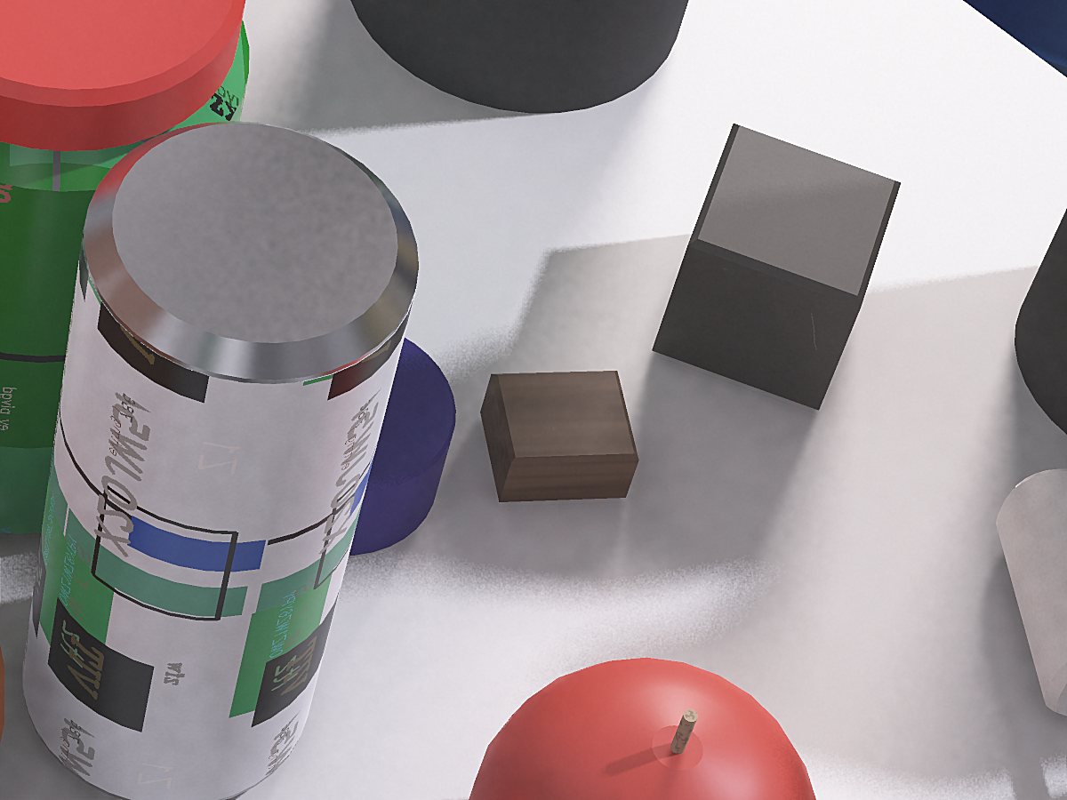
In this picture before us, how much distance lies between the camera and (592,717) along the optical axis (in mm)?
614

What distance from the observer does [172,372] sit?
551 mm

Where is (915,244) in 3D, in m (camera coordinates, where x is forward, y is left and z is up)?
(0.771, -0.082, 0.033)

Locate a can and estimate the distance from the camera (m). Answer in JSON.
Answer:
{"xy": [211, 454], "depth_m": 0.564}

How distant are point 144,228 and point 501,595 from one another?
0.525ft

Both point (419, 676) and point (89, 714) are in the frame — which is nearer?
point (89, 714)

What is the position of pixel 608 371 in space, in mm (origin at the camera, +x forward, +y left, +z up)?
(715, -15, 6)

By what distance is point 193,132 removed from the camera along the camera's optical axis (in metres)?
0.57

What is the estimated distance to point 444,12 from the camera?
2.482 ft

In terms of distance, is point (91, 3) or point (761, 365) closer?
point (91, 3)

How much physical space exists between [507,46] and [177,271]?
21.7 cm

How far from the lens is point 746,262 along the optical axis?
2.331ft

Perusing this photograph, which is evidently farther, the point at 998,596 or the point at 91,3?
the point at 998,596

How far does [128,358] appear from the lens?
0.56 m

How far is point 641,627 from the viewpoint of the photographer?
27.38 inches

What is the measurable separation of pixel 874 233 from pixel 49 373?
0.18 metres

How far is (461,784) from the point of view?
2.184 ft

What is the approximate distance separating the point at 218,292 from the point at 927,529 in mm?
218
